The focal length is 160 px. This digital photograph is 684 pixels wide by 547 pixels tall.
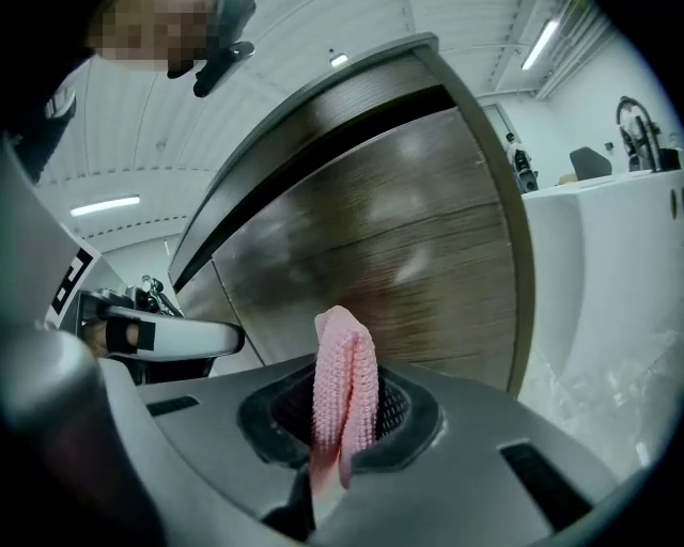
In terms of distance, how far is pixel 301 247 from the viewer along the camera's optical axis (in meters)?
0.16

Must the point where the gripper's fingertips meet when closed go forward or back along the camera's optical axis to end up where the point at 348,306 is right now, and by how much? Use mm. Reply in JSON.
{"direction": "forward", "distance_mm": 49}

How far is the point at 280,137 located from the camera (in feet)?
0.42

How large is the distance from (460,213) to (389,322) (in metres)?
0.11

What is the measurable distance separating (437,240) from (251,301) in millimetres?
242

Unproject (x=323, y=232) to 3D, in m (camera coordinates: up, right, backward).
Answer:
(0.036, -0.019, -0.145)

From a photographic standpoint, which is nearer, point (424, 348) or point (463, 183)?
point (463, 183)

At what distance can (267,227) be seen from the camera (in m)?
0.17

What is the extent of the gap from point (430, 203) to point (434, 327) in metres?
0.10

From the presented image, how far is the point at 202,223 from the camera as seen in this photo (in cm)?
21.5

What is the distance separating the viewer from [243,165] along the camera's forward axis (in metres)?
0.15

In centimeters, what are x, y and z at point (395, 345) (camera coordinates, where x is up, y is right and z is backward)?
(-7.2, 5.1, -14.7)

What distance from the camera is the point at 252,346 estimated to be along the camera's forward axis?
0.848ft

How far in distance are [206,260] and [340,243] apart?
272 mm

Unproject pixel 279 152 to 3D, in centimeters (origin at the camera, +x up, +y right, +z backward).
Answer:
(12.0, -6.4, -13.4)

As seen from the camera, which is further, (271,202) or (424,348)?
(271,202)

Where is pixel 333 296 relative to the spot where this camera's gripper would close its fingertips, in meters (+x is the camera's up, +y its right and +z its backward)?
(0.029, -0.003, -0.052)

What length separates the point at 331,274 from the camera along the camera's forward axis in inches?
6.01

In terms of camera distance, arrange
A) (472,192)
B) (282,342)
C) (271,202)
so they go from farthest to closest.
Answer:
(282,342) → (271,202) → (472,192)

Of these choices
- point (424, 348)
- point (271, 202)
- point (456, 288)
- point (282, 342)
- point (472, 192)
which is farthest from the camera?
point (282, 342)

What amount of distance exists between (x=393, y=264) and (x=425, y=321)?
5.8 centimetres

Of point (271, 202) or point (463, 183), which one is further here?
point (271, 202)

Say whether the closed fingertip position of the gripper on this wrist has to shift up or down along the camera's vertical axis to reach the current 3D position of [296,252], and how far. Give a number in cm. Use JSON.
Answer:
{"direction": "up", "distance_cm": 7.3}

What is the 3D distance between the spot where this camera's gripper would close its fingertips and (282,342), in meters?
0.14

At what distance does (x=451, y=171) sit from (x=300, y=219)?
0.13m

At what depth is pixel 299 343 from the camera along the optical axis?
0.20 meters

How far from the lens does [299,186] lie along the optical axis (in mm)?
141
